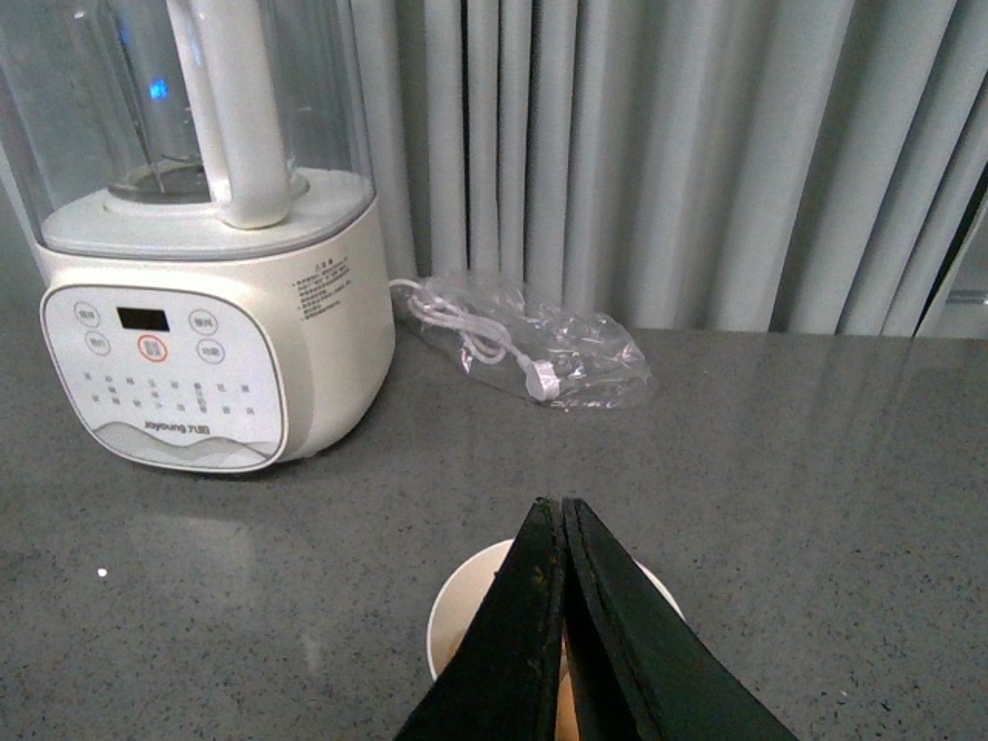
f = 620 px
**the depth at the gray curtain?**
The gray curtain is at a depth of 57.6 centimetres.

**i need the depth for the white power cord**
In camera coordinates, the white power cord has a depth of 56.4 centimetres.

